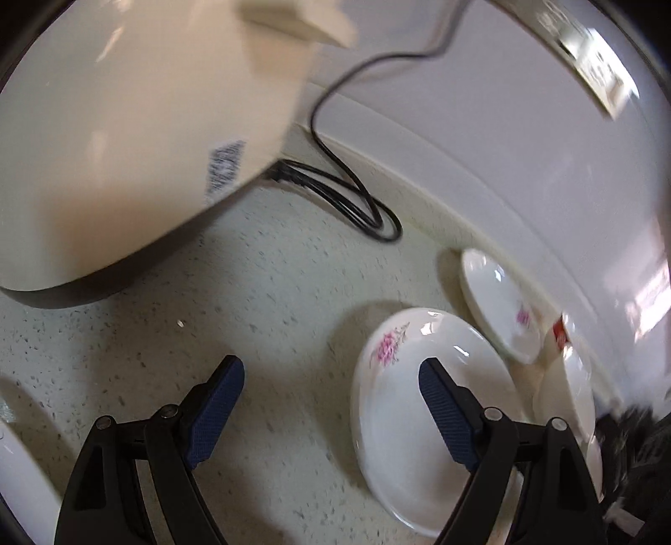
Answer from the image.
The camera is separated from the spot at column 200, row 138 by seventy-seven millimetres.
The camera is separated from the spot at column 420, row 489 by one hundred eight millimetres.
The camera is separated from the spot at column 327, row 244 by two hundred one millimetres.
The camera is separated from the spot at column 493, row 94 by one hundred seventy-four millimetres.
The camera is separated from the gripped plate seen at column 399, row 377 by one hundred forty-six millimetres.
